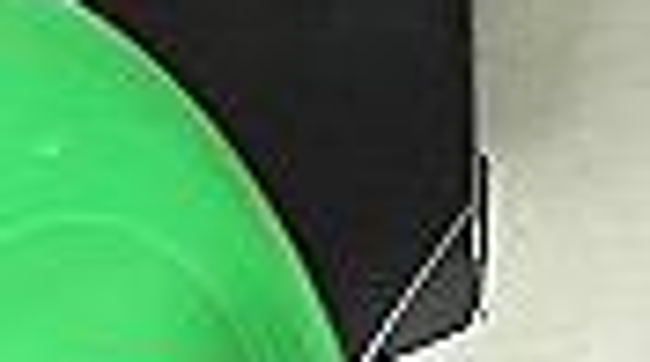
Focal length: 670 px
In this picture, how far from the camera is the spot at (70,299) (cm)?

16.5 centimetres

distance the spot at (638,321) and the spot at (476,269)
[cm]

34.0 centimetres

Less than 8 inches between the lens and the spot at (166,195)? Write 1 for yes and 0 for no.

1

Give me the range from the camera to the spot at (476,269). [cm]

41.8 centimetres

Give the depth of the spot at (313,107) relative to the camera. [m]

0.424 metres

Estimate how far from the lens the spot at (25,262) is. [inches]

6.6 inches

